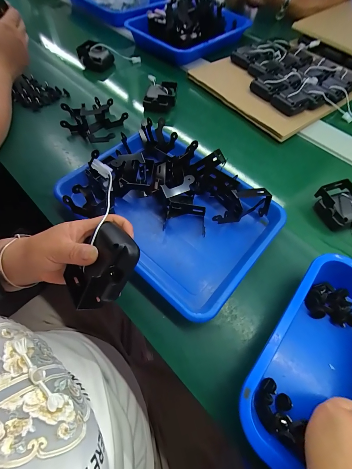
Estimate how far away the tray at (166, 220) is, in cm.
38.1
